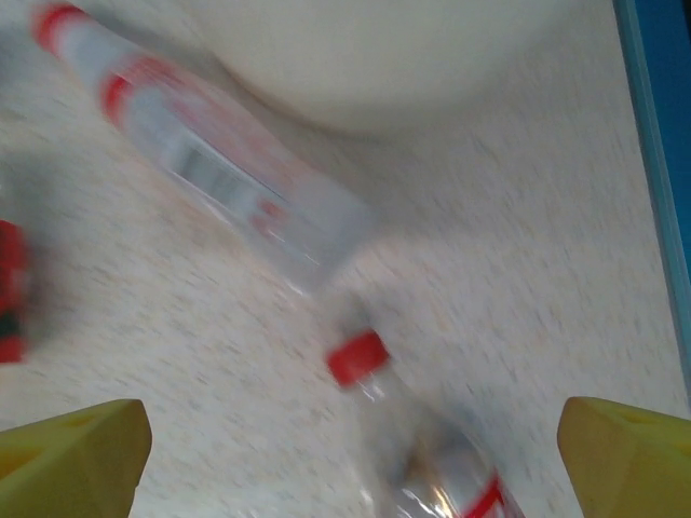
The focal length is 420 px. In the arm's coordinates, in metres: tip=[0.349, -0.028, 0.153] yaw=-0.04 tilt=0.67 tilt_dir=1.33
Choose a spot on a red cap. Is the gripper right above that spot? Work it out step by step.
Red cap: pixel (361, 356)
Spot straight below the gripper: (311, 377)
Offset right in the image ≈ 0.023 m
Offset up in the image ≈ 0.012 m
Image right, in the arm's axes = (cos(yaw), sin(yaw)) = (cos(-0.04), sin(-0.04)) = (0.999, -0.040)
Image up, in the arm's axes = (-sin(yaw), cos(yaw)) = (0.040, 0.999)
Move = offset right * image right + offset up * image up = 0.023 * (0.999, -0.040) + 0.012 * (0.040, 0.999) = (0.023, 0.011) m
New position = tip + move = (0.349, -0.028) + (0.023, 0.011) = (0.372, -0.017) m
Length of the move = sqrt(0.023^2 + 0.011^2) = 0.025 m
Lined up (within 0.02 m)? 0.025 >= 0.02, so no
